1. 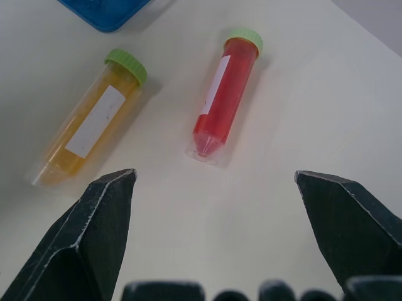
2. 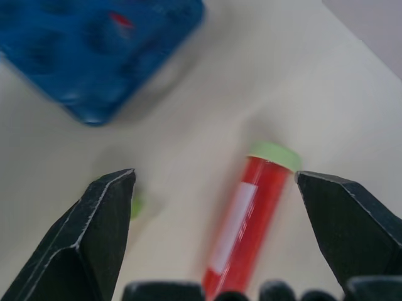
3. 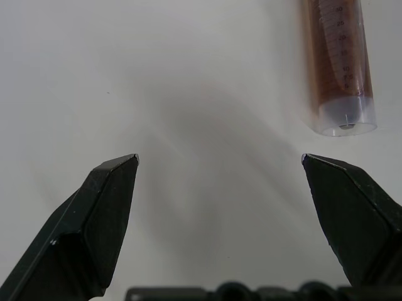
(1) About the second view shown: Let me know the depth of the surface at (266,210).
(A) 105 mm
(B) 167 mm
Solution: B
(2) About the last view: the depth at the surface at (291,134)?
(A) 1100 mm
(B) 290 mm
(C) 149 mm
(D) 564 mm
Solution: C
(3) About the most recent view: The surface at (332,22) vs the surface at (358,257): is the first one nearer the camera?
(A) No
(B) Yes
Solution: A
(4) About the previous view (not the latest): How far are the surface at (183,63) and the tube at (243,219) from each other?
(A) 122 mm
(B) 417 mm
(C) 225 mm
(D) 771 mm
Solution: A
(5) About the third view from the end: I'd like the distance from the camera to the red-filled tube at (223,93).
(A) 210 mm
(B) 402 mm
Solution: A
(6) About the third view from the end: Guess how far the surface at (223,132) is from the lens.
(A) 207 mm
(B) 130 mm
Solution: A
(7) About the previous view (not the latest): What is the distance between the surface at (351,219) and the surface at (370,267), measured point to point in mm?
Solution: 12 mm
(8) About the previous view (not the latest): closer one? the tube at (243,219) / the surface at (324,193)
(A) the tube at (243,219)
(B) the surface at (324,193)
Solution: B
